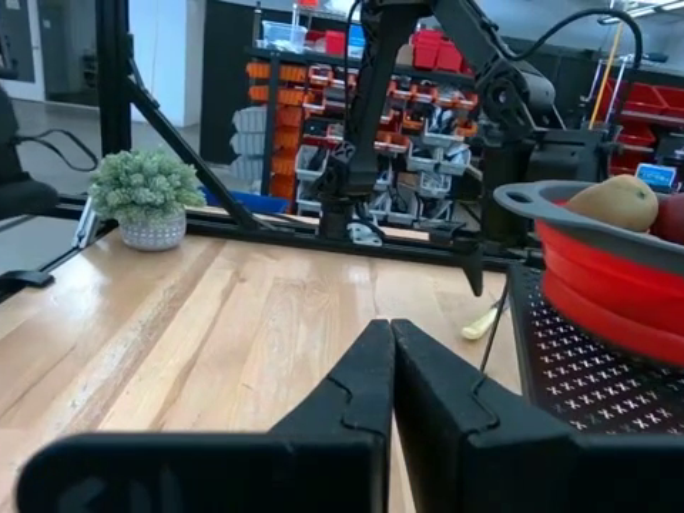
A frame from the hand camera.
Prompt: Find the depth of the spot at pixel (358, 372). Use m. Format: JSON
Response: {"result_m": 0.076}

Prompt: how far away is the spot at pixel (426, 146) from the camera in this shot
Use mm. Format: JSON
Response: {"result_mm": 2354}

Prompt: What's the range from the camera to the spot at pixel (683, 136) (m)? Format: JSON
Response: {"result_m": 4.283}

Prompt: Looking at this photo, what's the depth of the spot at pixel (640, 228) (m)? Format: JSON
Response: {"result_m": 0.303}

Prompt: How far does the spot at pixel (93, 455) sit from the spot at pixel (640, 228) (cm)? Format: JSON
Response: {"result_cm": 34.8}

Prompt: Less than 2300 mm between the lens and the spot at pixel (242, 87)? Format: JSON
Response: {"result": false}

